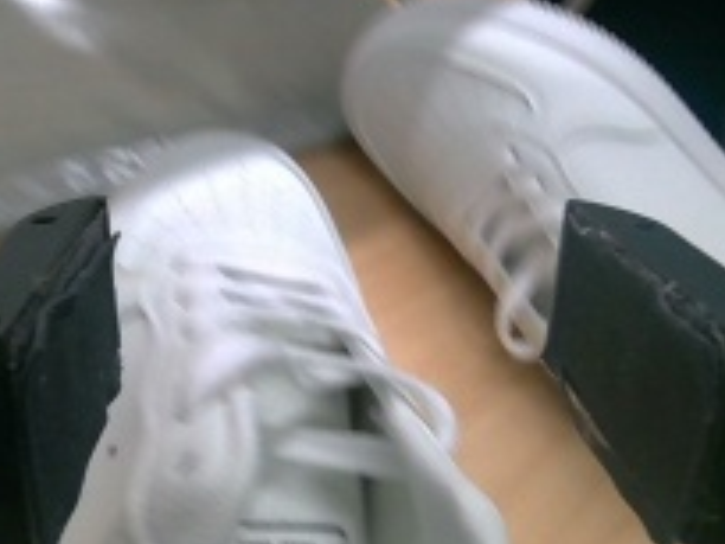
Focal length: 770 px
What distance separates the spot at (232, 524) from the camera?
I'd say 11.9 cm.

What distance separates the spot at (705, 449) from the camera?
I'd say 8.0 cm.

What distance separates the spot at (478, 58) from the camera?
I'd say 32.4 cm.

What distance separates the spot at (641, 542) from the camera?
I'd say 30.0 cm.

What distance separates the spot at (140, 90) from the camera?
I'd say 35.0 cm.

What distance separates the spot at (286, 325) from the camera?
I'd say 18.4 cm.

